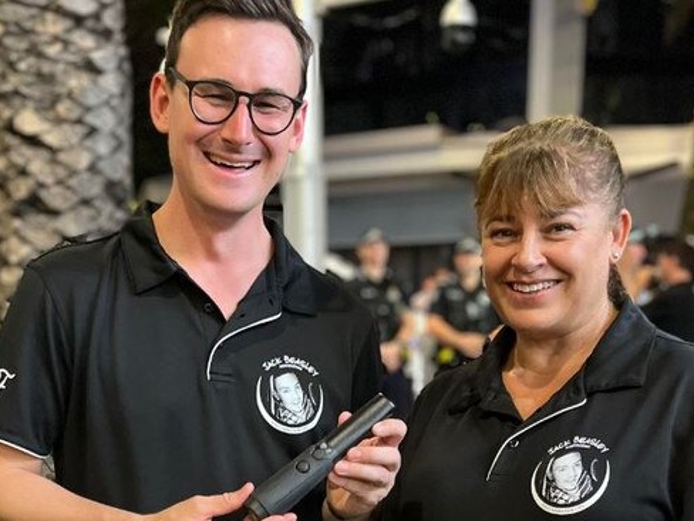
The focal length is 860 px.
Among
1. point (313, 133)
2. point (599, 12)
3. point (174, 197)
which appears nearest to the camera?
point (174, 197)

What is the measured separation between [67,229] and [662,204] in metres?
14.0

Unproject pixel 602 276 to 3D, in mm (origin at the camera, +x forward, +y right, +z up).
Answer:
(1562, 462, -30)

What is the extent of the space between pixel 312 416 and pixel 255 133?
513 mm

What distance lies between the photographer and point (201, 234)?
1.58 metres

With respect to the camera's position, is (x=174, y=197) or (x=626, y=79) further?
(x=626, y=79)

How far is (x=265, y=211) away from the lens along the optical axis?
1.78 metres

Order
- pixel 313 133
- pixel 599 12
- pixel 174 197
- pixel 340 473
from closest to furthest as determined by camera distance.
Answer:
pixel 340 473
pixel 174 197
pixel 313 133
pixel 599 12

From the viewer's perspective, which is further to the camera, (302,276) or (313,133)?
(313,133)

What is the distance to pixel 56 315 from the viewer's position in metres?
1.47

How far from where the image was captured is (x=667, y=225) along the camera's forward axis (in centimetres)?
1568

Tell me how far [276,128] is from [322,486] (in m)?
0.67

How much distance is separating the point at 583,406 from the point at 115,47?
2.75 metres

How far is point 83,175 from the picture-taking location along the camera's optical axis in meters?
3.50

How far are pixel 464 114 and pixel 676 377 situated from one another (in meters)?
17.1

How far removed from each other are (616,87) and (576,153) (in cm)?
1542

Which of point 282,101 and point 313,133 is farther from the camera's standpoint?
point 313,133

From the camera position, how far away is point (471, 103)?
58.9 feet

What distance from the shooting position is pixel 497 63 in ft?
58.0

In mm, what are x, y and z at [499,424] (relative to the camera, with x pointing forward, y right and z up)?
(1607, 284, -306)

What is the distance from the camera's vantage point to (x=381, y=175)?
17032 millimetres

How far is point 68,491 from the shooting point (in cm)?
139

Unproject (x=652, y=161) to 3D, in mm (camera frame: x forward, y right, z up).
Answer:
(14422, 5091, 1650)
